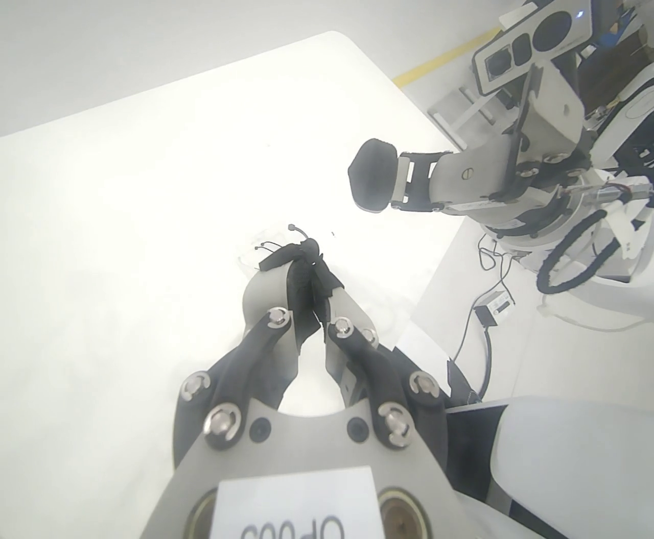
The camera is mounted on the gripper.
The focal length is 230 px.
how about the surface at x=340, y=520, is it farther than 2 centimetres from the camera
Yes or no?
yes
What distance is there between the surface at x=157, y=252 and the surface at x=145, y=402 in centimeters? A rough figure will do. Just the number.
18
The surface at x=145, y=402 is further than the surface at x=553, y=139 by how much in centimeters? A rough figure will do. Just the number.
16
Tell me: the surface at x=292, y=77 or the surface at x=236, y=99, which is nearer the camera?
surface at x=236, y=99
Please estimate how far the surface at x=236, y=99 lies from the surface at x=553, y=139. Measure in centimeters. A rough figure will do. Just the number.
50
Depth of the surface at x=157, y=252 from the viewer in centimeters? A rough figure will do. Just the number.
31
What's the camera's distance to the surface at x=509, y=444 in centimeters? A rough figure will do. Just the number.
36
